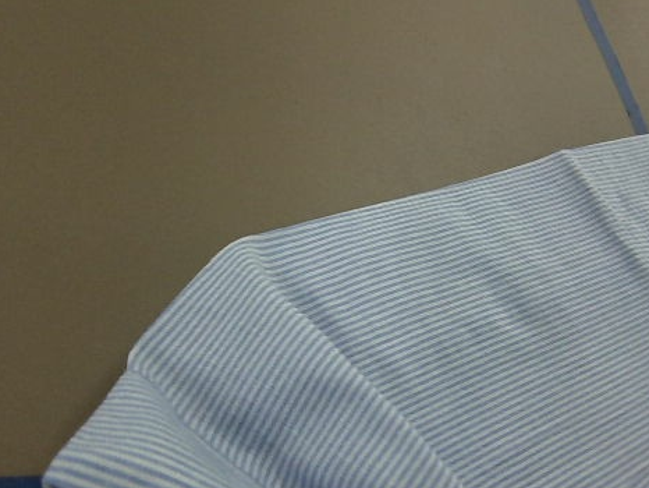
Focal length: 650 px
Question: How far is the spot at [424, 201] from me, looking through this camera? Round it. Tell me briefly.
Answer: The spot at [424, 201] is at a depth of 27 centimeters.

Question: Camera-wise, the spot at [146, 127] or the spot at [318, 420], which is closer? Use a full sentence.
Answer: The spot at [146, 127] and the spot at [318, 420] differ in depth, and the closer of them is the spot at [318, 420].

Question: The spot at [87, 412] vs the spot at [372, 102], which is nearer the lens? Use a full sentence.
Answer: In the comparison between the spot at [87, 412] and the spot at [372, 102], the closer to the camera is the spot at [87, 412].

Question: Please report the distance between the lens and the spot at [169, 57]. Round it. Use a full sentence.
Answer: The range from the camera to the spot at [169, 57] is 27 centimeters.

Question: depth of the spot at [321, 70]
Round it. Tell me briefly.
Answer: The spot at [321, 70] sits 29 centimeters from the camera.

